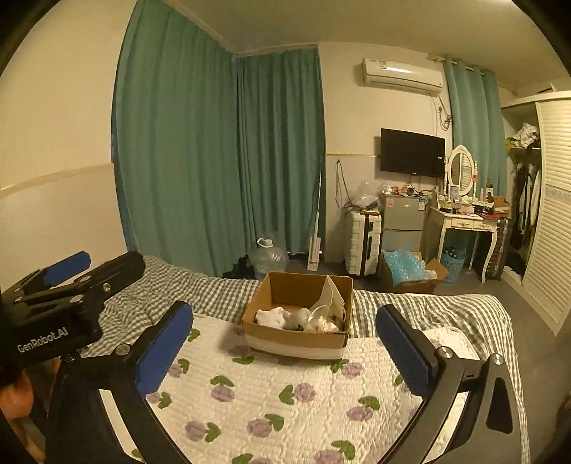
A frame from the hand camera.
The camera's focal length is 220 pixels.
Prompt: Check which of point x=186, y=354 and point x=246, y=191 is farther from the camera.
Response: point x=246, y=191

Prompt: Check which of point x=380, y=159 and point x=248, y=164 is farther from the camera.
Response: point x=248, y=164

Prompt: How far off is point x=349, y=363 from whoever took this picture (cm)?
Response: 41 cm

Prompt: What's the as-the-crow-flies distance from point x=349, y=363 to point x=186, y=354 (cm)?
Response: 38 cm

